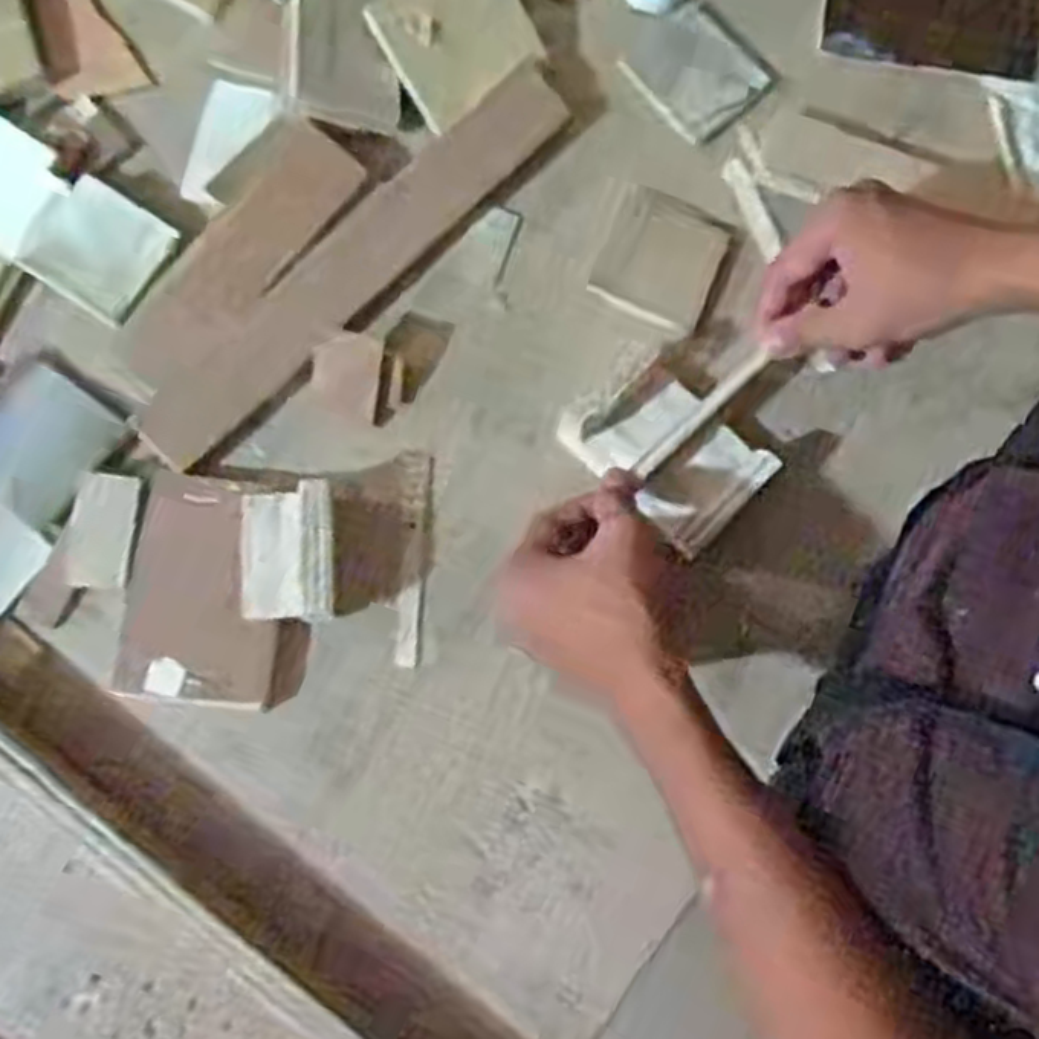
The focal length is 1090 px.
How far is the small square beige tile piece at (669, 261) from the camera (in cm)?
63.4
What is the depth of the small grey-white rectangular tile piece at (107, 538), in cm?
59.6
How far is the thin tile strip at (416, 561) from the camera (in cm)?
60.9
